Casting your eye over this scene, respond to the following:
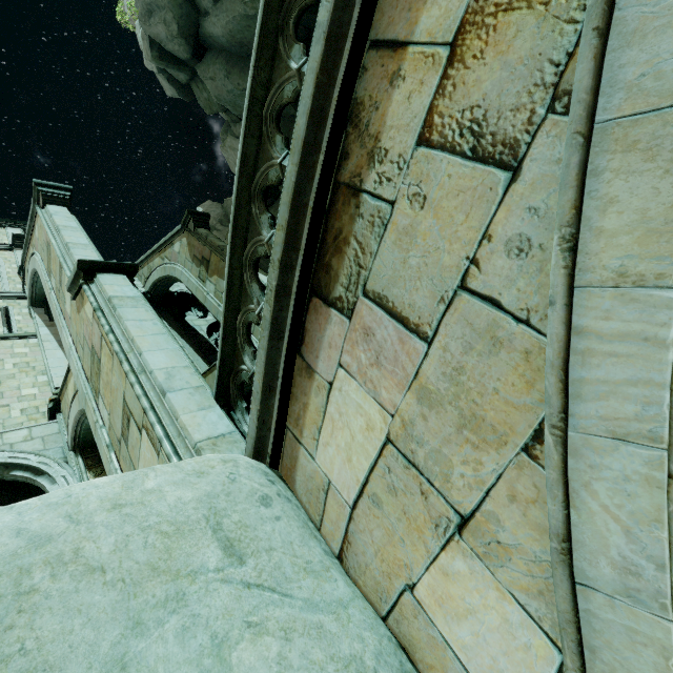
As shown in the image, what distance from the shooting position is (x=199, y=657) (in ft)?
5.33

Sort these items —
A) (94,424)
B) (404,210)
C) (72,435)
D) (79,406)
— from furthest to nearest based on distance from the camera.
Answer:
(72,435), (79,406), (94,424), (404,210)

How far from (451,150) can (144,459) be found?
4606 mm

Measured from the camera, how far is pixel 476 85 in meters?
1.67

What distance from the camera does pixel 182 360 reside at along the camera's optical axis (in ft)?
14.7

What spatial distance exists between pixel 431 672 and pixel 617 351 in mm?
2264

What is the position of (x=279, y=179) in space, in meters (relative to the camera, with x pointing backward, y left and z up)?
(-3.19, 0.54, 1.49)

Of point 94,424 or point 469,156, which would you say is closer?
point 469,156

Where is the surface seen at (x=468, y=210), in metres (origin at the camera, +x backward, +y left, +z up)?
(-1.74, -0.68, 0.65)

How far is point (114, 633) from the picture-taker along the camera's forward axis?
1.55 meters

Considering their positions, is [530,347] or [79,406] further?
[79,406]

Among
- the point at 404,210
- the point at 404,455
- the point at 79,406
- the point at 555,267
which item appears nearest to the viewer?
the point at 555,267

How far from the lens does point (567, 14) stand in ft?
4.58

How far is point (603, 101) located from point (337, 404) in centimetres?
212

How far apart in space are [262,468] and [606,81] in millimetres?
3095

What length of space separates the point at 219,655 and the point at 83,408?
7.13 metres

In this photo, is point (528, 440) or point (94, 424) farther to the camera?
point (94, 424)

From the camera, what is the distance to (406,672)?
2.09 m

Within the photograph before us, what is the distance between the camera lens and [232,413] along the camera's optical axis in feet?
13.3

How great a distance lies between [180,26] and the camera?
13.2 metres

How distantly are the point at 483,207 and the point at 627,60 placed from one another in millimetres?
665

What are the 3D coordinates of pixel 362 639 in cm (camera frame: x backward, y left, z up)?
(-208, -16, -188)

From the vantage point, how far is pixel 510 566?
1726 mm
